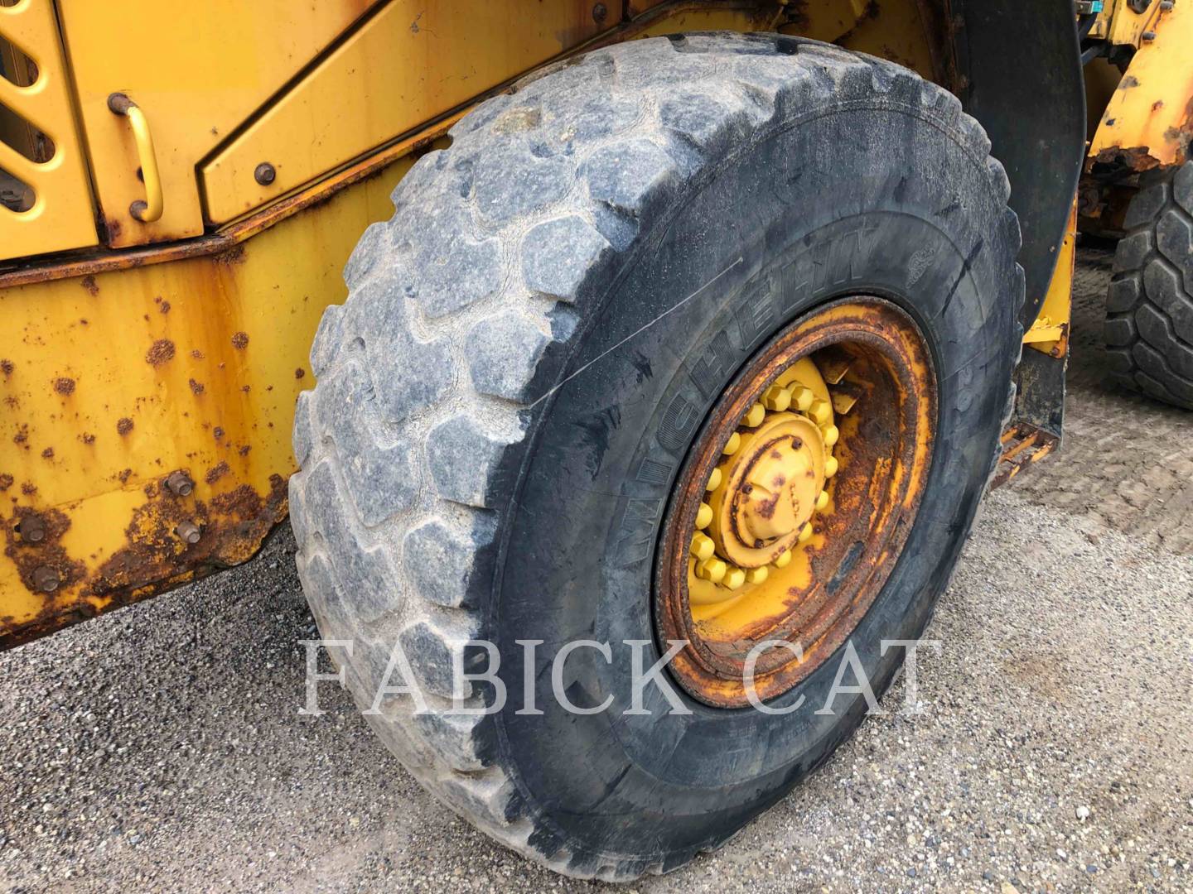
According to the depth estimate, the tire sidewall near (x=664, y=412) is 2.33 metres from the camera.
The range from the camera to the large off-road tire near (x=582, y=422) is 2.22 metres.
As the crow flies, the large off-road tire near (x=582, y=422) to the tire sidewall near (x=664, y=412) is 0.18 metres.
